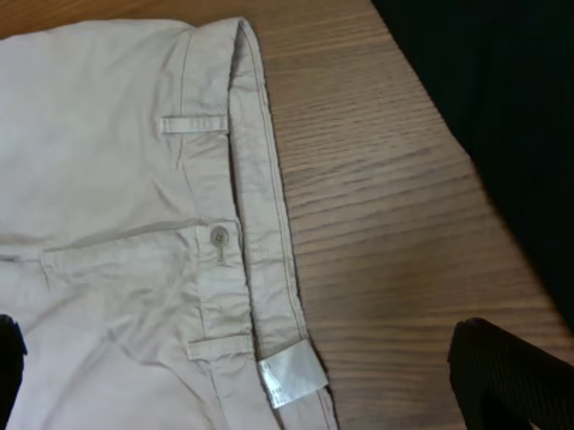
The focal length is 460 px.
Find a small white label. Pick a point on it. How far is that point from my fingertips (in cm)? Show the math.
Where the fingertips would meet: at (234, 342), depth ≈ 9.5 cm
Small white label: at (294, 378), depth ≈ 35.9 cm
Forward = object depth − fingertip depth = 35.9 − 9.5 = 26.4 cm
Right of the fingertips ≈ 4.6 cm
Down from the fingertips ≈ 12.6 cm
Distance = √(forward² + right² + down²) = √(26.4² + 4.6² + 12.6²) = 29.6 cm
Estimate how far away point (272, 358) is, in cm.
36.6
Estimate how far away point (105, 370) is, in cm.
40.6
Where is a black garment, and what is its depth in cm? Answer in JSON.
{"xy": [532, 9], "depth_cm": 32.2}
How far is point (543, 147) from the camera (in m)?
0.313
